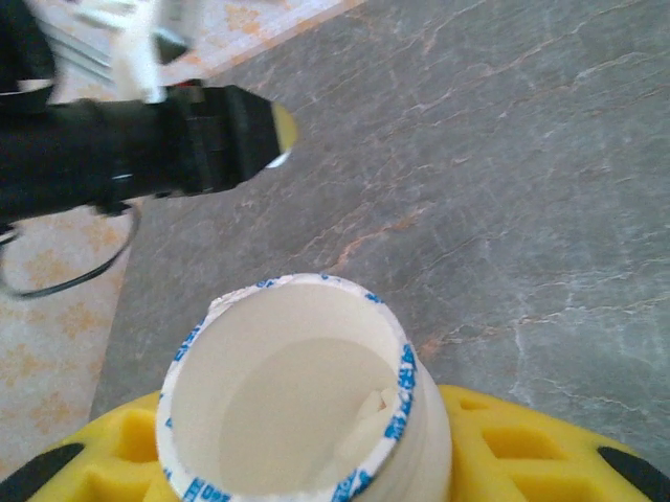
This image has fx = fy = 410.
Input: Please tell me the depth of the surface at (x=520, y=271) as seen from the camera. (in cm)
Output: 26.3
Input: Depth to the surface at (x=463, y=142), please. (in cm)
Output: 31.4
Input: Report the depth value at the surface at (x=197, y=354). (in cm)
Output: 6.4
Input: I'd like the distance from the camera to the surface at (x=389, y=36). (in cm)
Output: 39.5
